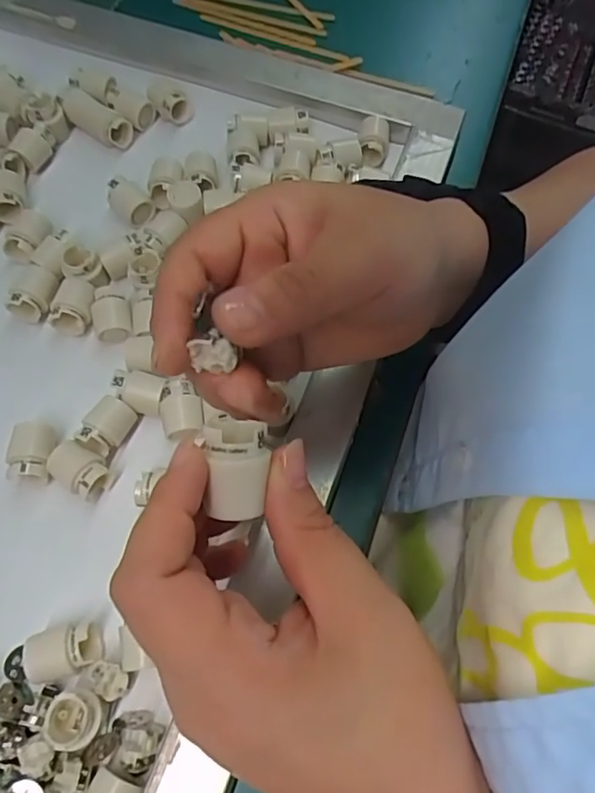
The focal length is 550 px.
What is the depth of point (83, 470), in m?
0.26
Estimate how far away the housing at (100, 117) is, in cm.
35.9
